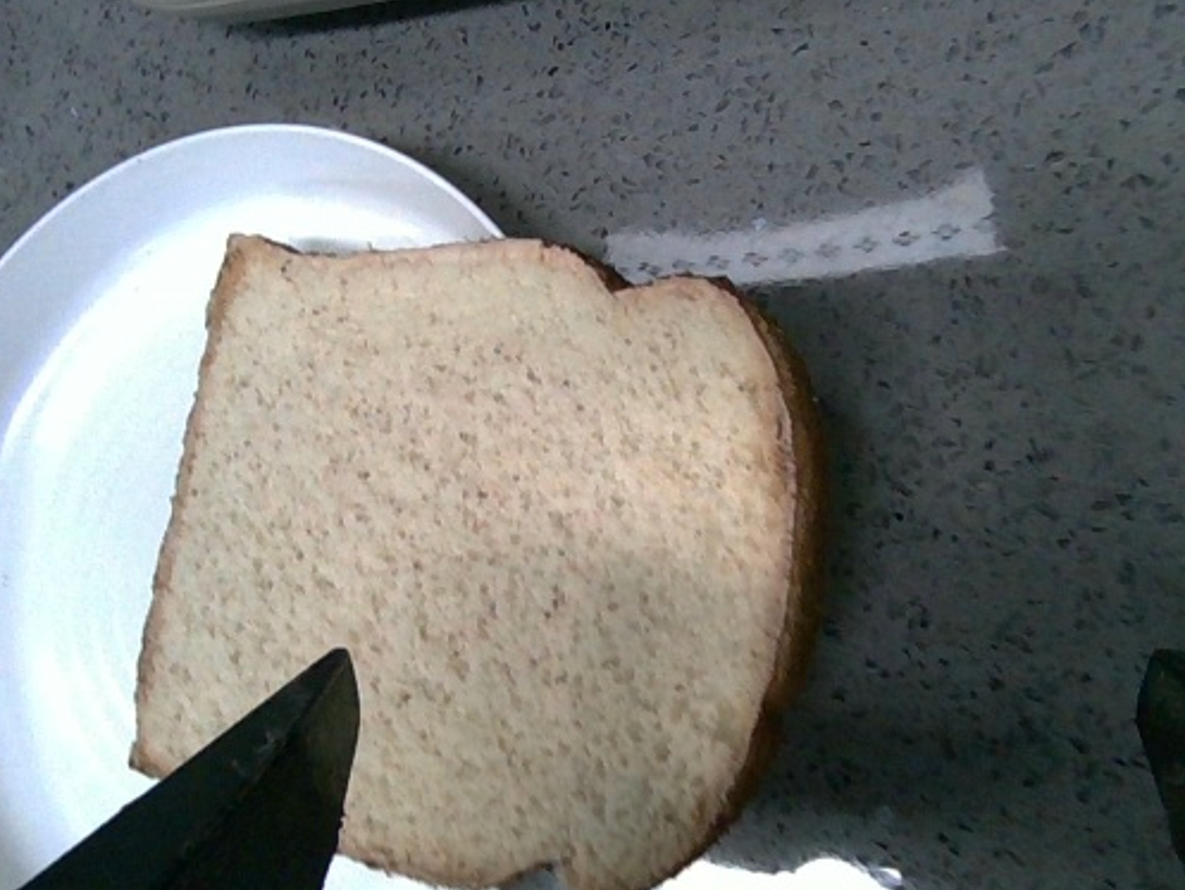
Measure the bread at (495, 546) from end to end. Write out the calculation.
Physical size ≈ 9.9 cm
Endpoints: (429, 881), (555, 247)
Size in the image = √((555 - 429)² + (881 - 247)²) = 646 px
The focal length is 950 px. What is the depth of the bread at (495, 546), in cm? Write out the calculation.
Distance = focal length × physical size / size in the image = 950 × 9.9 / 646 = 14.6 cm
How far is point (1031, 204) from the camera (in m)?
0.16
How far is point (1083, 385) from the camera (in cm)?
15.6
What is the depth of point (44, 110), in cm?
25.2
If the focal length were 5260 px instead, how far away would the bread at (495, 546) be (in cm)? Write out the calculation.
Distance = focal length × physical size / size in the image = 5260 × 9.9 / 646 = 80.6 cm
